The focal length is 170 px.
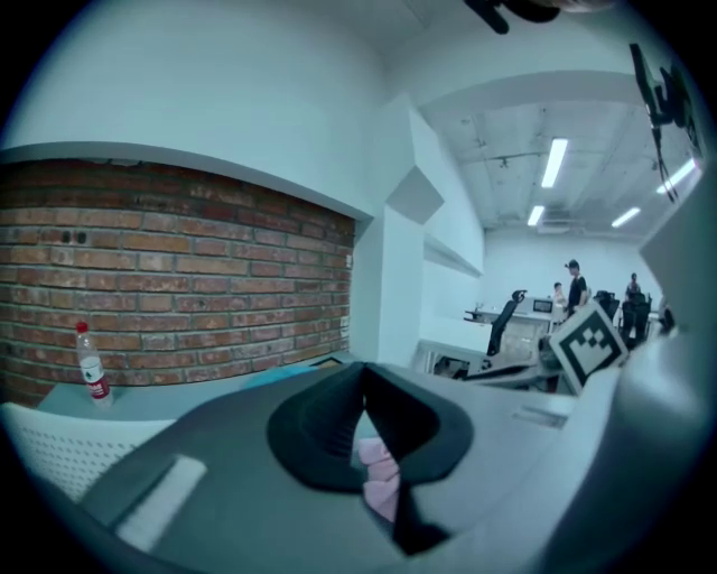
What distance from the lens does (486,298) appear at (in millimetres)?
3860

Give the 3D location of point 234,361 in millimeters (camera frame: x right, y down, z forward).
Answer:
(-435, 278, 477)

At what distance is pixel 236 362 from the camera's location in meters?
0.48

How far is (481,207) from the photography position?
3.29m

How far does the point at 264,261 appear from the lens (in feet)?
1.82

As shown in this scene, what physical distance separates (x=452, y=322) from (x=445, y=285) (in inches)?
22.92

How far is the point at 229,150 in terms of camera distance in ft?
1.05

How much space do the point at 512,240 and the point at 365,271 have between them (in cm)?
492.9

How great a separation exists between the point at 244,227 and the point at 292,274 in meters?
0.25

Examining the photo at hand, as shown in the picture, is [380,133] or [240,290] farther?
[380,133]

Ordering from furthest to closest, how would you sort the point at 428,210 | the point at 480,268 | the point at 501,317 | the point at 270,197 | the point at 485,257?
the point at 485,257 > the point at 480,268 > the point at 501,317 > the point at 428,210 > the point at 270,197

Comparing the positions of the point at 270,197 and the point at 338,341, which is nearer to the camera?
the point at 270,197

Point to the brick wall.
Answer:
[167, 259]

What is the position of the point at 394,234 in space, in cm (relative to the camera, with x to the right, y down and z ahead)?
(16.8, -22.6, 78.7)

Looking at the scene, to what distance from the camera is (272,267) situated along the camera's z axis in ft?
1.90

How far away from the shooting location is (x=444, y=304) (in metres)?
1.92

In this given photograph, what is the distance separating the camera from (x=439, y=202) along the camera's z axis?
0.87 m

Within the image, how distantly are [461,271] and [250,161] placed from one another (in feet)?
9.57
